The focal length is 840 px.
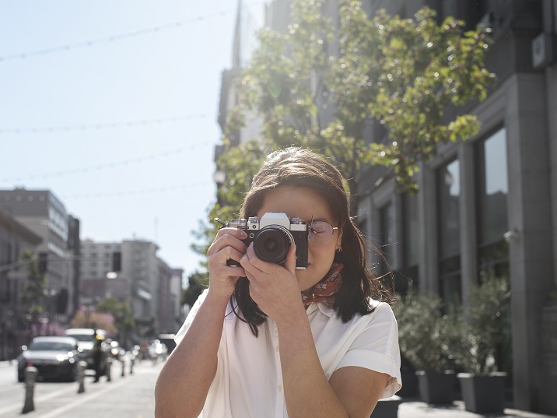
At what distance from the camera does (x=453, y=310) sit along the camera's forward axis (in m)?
19.7

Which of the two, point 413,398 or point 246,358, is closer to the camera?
point 246,358

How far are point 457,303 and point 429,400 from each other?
3002 mm

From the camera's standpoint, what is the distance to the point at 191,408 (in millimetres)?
2258

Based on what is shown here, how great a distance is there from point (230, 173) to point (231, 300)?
1121cm

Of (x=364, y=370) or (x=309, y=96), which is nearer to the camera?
(x=364, y=370)

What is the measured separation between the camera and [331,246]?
2.27 meters

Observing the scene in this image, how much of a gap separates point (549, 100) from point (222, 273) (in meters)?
16.1

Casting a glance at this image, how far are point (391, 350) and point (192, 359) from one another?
20.6 inches

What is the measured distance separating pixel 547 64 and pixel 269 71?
6654 millimetres

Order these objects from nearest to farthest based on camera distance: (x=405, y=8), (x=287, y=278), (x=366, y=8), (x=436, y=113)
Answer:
(x=287, y=278), (x=436, y=113), (x=405, y=8), (x=366, y=8)

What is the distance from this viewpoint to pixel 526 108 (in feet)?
56.1

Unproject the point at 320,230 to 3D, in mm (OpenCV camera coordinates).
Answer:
(114, 58, 2246)

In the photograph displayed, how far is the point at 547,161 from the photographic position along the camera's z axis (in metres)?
17.0

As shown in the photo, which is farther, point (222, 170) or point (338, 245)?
point (222, 170)

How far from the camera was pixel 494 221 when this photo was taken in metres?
19.8

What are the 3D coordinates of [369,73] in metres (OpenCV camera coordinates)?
(1.33, -1.98, 12.32)

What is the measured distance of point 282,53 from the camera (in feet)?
44.2

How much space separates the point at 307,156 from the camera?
2.47 metres

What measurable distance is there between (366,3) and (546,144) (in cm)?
1580

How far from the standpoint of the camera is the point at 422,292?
2406cm

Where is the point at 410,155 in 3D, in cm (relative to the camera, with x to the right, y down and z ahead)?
(197, -80, 1254)

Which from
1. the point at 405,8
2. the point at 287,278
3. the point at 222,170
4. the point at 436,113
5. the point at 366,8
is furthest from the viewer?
the point at 366,8
